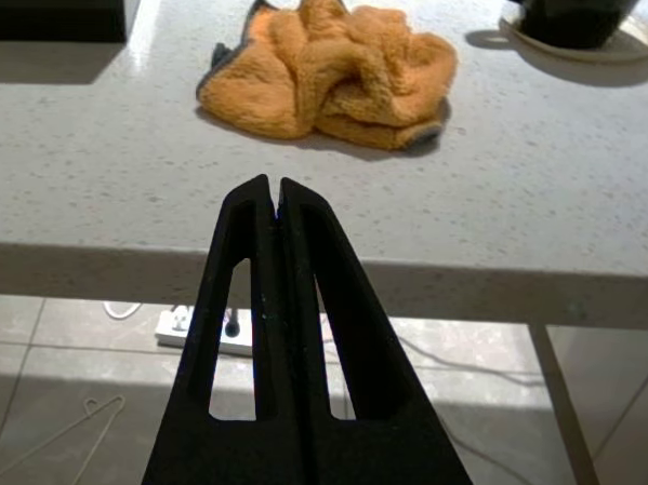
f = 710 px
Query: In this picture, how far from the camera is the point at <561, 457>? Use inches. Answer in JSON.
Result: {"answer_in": 51.1}
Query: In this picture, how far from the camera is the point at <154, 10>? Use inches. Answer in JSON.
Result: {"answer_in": 21.1}
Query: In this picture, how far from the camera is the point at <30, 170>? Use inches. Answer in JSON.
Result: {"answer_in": 14.7}
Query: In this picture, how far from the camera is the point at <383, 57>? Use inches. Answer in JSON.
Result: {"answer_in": 17.3}
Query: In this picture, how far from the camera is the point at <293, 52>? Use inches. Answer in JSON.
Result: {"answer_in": 17.9}
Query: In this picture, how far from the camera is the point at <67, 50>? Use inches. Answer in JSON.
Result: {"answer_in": 18.8}
